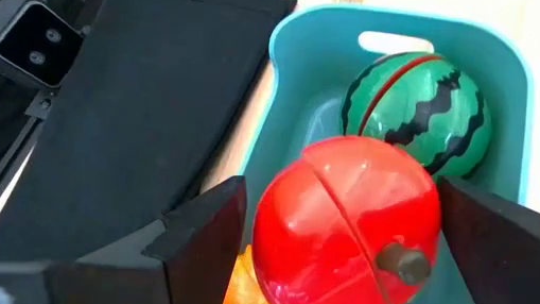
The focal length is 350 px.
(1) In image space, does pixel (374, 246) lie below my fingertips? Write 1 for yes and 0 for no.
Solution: 1
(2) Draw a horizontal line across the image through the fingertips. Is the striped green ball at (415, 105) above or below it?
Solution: above
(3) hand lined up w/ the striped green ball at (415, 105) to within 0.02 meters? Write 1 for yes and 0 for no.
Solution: 0
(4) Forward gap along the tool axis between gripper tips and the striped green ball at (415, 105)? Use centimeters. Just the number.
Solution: 2.4
